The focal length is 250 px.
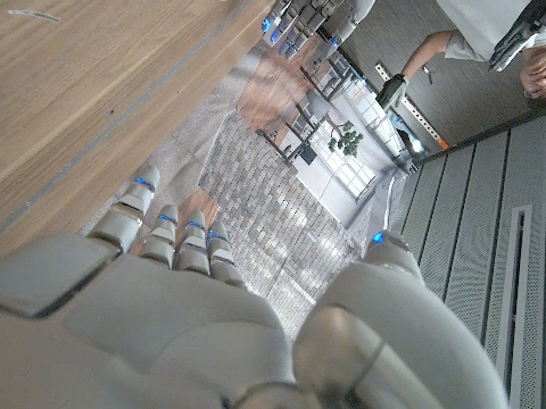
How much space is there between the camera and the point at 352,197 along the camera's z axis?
101.8cm

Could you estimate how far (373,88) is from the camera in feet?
7.116

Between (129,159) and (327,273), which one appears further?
(327,273)

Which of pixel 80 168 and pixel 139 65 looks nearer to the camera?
pixel 139 65

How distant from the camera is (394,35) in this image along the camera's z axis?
6.148 ft

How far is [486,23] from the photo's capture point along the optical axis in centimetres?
118.4

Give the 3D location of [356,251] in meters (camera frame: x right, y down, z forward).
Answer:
(0.297, 0.160, 0.955)

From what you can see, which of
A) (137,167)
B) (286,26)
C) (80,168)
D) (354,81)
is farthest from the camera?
(354,81)

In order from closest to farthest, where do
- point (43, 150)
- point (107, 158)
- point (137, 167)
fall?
point (43, 150) → point (107, 158) → point (137, 167)

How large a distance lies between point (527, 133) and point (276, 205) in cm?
195.4

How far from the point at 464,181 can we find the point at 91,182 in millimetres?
2303

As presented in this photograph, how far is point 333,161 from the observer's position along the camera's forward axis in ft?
3.310

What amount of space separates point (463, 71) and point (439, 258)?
1.154 metres

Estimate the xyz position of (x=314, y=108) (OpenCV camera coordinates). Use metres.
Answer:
(0.154, -0.344, 1.013)

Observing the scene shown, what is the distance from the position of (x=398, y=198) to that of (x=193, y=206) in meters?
0.902

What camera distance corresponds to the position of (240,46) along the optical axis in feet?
2.312

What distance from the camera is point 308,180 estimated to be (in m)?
0.923

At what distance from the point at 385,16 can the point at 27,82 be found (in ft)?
7.109

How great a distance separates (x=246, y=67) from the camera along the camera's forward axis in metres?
0.875

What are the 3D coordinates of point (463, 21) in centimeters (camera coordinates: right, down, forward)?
(81.0, -73.0, 121.2)

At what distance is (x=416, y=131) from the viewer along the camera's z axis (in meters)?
2.259

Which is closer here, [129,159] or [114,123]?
[114,123]

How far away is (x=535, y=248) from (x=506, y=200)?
0.358 metres
